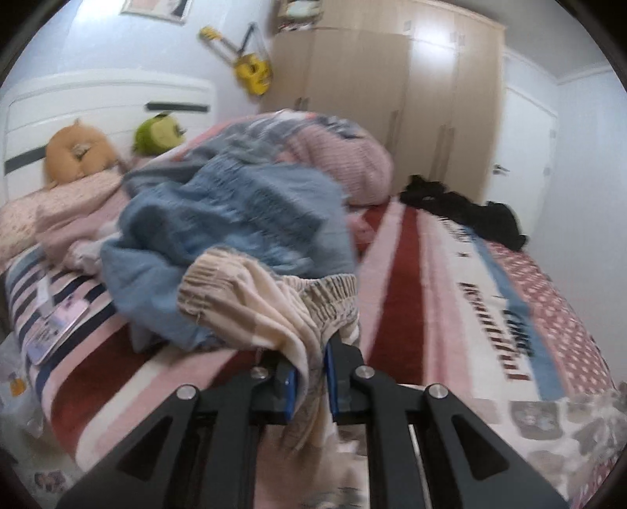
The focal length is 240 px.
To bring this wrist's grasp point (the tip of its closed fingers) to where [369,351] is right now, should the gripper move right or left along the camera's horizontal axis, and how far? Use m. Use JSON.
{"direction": "right", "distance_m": 0.069}

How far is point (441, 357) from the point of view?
0.264 meters

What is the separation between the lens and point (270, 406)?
6.5cm

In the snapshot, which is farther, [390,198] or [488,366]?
[390,198]

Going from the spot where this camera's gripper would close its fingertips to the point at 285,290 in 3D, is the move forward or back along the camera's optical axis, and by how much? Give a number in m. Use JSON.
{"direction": "back", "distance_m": 0.032}

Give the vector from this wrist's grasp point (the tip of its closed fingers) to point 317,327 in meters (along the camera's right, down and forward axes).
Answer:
(0.002, -0.008, -0.032)

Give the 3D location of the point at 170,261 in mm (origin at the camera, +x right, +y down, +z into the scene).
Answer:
(-144, -3, 215)

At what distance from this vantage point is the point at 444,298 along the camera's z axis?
0.398m

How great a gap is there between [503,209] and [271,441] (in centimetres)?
113.5

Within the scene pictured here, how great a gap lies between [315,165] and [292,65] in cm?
194.4

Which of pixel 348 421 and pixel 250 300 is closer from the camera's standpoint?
pixel 348 421

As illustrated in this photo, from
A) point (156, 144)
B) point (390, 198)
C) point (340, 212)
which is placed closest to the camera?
point (340, 212)

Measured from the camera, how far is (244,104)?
1720 mm

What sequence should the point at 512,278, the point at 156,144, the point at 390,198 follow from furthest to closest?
1. the point at 390,198
2. the point at 156,144
3. the point at 512,278

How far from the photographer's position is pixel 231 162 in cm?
25.1

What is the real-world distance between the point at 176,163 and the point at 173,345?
0.227 m

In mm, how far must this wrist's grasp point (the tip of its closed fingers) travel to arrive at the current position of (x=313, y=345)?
36

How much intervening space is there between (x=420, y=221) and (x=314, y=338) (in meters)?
0.859

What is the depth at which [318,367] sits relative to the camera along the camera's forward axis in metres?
0.096

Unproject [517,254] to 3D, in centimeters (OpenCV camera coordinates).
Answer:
(83.6, -3.7, 71.0)

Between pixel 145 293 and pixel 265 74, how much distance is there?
229.8 cm

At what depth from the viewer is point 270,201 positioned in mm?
269

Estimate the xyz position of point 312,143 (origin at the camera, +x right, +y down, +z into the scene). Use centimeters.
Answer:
(0.2, -27.8, 50.4)

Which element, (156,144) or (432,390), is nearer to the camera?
(432,390)

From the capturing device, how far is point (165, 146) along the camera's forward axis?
86.9 centimetres

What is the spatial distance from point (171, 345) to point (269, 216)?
0.624ft

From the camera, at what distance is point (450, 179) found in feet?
5.515
